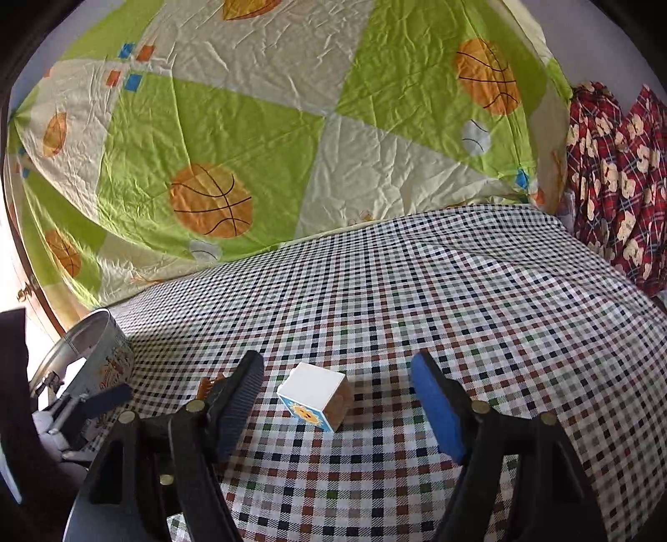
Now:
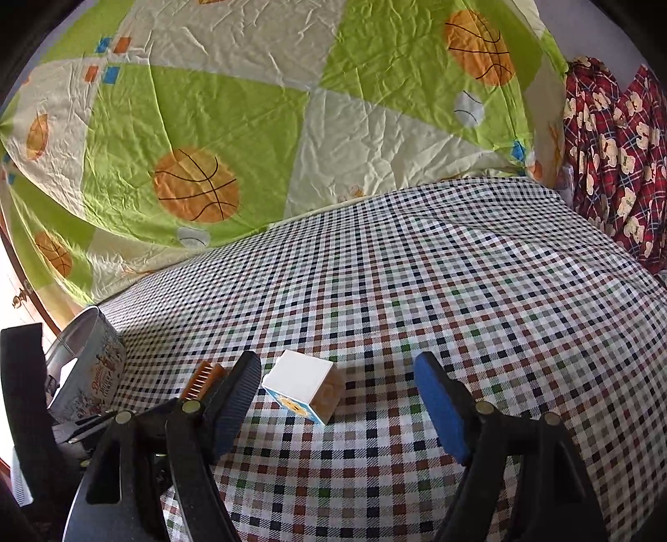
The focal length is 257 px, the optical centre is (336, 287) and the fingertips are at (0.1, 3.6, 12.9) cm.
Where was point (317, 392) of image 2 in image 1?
[330, 400]
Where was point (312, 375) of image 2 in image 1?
[325, 386]
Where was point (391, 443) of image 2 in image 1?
[396, 449]
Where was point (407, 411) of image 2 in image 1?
[411, 421]
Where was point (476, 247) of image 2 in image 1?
[478, 273]
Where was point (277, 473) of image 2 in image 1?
[287, 476]
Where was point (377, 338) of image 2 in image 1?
[384, 355]
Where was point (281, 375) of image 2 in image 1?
[295, 385]
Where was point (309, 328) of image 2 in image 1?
[320, 344]
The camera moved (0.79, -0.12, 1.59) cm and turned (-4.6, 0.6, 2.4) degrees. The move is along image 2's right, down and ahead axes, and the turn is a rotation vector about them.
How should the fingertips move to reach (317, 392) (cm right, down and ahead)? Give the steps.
Same point in image 1: (330, 400)
Lens distortion: too large to triangulate
Depth ≈ 13.3 cm
Right of the camera ≈ -1.0 cm
Down from the camera ≈ 5.8 cm
Offset = (right, down, depth) - fingertips = (-1.0, 5.8, 13.3) - (0.1, 3.6, 12.9) = (-1.1, 2.2, 0.4) cm
Between the fingers? no
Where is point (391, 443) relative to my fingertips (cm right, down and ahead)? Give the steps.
Same point in image 1: (396, 449)
Lens distortion: too large to triangulate
Depth ≈ 12.4 cm
Right of the camera ≈ 3.1 cm
Down from the camera ≈ 8.9 cm
Offset = (right, down, depth) - fingertips = (3.1, 8.9, 12.4) - (0.1, 3.6, 12.9) = (3.0, 5.3, -0.5) cm
Between the fingers? no
